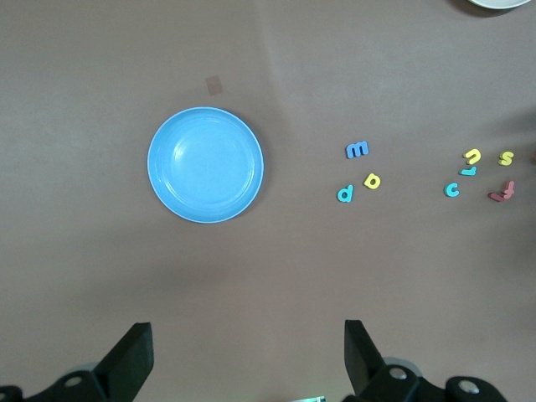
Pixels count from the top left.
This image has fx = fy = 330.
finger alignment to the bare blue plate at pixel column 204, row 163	10.6 cm to the left; 9.8 cm up
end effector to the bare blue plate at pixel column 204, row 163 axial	41.3 cm
